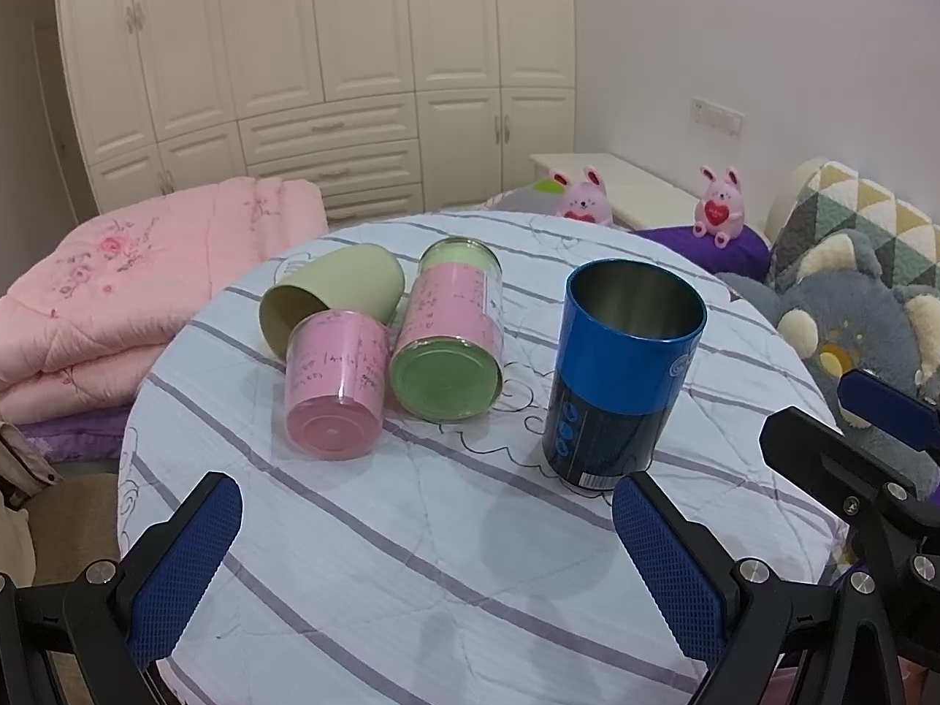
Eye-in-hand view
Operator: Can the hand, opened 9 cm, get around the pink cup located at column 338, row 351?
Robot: yes
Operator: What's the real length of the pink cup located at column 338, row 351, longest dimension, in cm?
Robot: 8.7 cm
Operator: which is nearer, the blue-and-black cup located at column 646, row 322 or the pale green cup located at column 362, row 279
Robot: the blue-and-black cup
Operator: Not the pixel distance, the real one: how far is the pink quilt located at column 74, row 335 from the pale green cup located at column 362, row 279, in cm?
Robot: 76.7 cm
